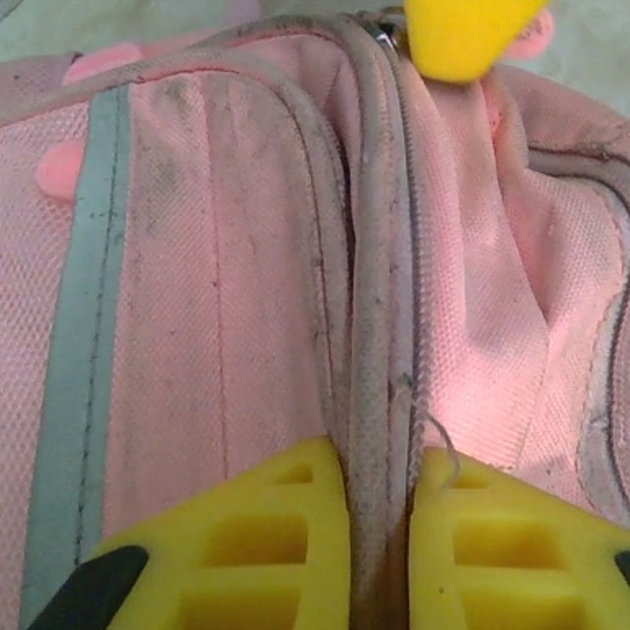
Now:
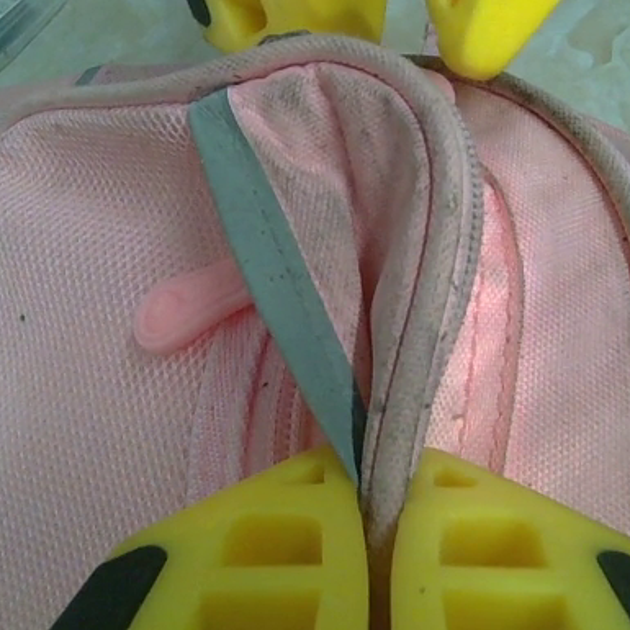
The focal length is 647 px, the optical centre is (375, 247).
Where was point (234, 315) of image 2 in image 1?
hidden
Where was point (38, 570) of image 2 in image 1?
out of view
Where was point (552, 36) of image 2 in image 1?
out of view
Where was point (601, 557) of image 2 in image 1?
on the gripper
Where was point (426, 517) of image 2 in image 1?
on the gripper
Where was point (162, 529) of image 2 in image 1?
on the gripper
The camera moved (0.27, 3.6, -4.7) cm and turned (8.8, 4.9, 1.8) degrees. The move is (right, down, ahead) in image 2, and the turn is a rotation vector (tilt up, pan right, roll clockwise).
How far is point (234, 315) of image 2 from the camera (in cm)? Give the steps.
Match in image 1: hidden, so can't triangulate
Depth ≈ 12.3 cm
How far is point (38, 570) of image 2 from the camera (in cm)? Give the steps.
Match in image 1: out of view, so can't triangulate
Depth ≈ 12.2 cm
